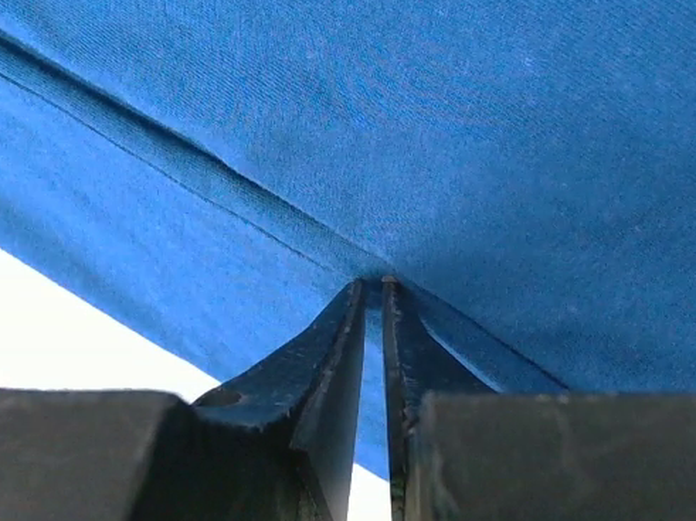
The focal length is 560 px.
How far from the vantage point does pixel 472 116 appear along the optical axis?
0.344 ft

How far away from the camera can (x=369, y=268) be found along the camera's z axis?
0.475ft

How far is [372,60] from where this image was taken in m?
0.11

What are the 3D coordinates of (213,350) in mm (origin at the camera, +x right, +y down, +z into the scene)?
(-50, 33, 215)

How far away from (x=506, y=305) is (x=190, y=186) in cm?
8.9

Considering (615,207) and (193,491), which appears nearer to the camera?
(193,491)

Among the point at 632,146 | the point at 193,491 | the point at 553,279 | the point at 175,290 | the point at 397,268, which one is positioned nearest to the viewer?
the point at 193,491

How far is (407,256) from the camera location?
0.14 meters

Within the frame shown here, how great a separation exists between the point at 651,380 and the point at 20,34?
0.588 feet

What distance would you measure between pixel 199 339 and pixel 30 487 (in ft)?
0.61

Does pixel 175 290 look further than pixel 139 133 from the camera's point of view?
Yes

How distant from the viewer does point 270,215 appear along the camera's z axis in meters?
0.15

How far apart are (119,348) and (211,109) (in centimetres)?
16.2

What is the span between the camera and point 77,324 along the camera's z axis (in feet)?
0.86

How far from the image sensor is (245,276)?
172 mm

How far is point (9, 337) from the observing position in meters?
0.32

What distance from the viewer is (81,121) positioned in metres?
0.16

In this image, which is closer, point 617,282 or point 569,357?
point 617,282

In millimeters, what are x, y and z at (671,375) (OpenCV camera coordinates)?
(74, 27, 124)

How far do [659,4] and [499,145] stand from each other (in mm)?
36

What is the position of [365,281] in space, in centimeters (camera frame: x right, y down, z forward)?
(0.5, 0.5, 14.8)

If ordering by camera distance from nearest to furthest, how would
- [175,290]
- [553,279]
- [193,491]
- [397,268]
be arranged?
1. [193,491]
2. [553,279]
3. [397,268]
4. [175,290]
